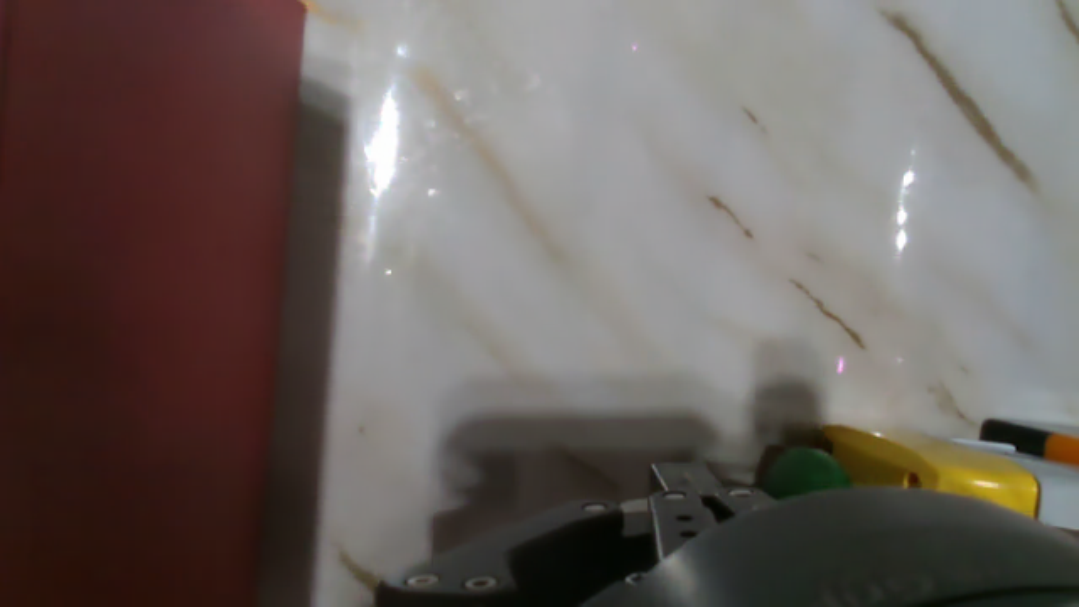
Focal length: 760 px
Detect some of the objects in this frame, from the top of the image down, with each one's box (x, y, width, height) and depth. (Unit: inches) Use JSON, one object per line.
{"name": "black and orange marker", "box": [980, 418, 99, 47], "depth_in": 10.2}
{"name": "yellow plastic object", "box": [824, 425, 215, 93], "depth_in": 9.3}
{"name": "green round object", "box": [762, 447, 89, 52], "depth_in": 10.0}

